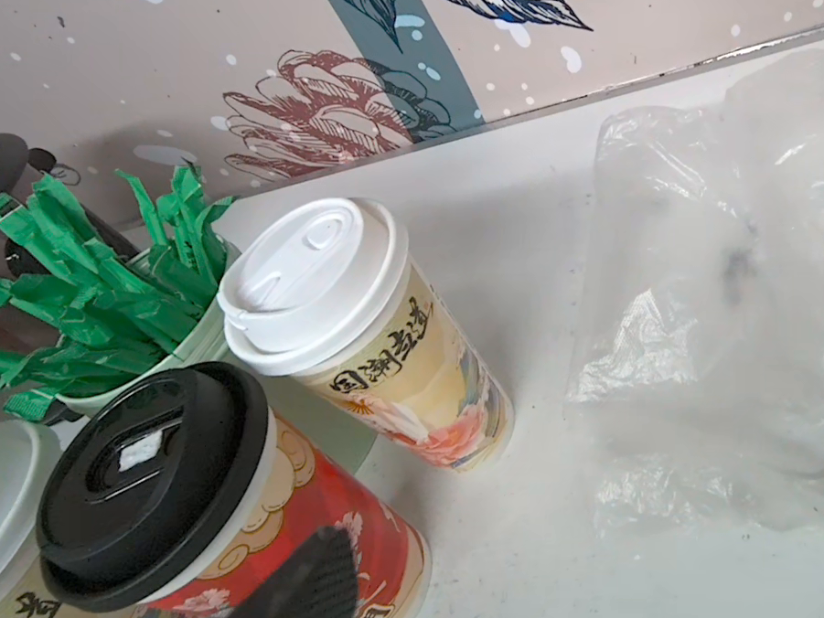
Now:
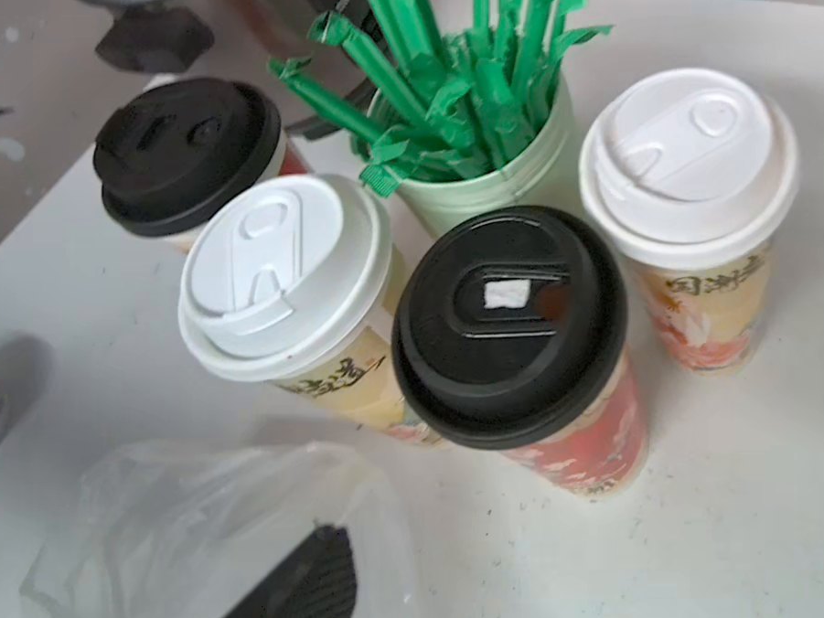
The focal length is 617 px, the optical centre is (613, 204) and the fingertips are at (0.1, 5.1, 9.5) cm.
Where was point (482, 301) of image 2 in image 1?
[117, 467]
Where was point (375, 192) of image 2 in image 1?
[28, 418]
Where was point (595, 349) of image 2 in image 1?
[229, 462]
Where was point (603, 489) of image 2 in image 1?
out of view
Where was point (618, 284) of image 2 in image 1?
[248, 399]
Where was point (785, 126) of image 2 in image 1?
[386, 216]
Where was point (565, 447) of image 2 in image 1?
[251, 576]
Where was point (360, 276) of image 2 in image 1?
[16, 501]
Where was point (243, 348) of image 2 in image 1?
out of view
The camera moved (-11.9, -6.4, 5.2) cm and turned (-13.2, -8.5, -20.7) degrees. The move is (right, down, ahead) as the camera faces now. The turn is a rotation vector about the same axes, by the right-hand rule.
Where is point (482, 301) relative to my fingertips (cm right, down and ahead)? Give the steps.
Match in image 1: (117, 467)
Lens distortion: small
Corrected for the turn = (117, 467) rotated by (13.2, 8.5, 20.7) degrees = (237, 149)
Shift in x = 237 − 482 = -245 px
Pixels from centre = 237 − 613 = -376 px
Depth = (focal length × move right − pixels from centre × move ahead) / shift = (617 × (-11.9) − (-376) × 5.2) / (-245) = (-7342.3 − (-1955.2)) / (-245) = -5387.1 / (-245) = 22.0 cm
Right of the camera ≈ -4.7 cm
Down from the camera ≈ 3.2 cm
Offset = (right, down, depth) − fingertips = (-4.7, 3.2, 22.0) − (0.1, 5.1, 9.5) = (-4.8, -1.9, 12.5) cm
If I closed now, would that point be between the fingertips? no
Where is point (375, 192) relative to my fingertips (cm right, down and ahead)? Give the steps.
Match in image 1: (28, 418)
Lens distortion: small
Corrected for the turn = (28, 418) rotated by (13.2, 8.5, 20.7) degrees = (178, 82)
Shift in x = 178 − 375 = -197 px
Pixels from centre = 178 − 613 = -435 px
Depth = (focal length × move right − pixels from centre × move ahead) / shift = (617 × (-11.9) − (-435) × 5.2) / (-197) = (-7342.3 − (-2262)) / (-197) = -5080.3 / (-197) = 25.8 cm
Right of the camera = (x − centre x) × depth / focal length = (375 − 613) × 25.8 / 617 = -10.0 cm
Down from the camera = (y − centre y) × depth / focal length = (192 − 204) × 25.8 / 617 = -0.5 cm
Offset = (right, down, depth) − fingertips = (-10.0, -0.5, 25.8) − (0.1, 5.1, 9.5) = (-10.1, -5.6, 16.3) cm
If I closed now, would that point be between the fingertips? no
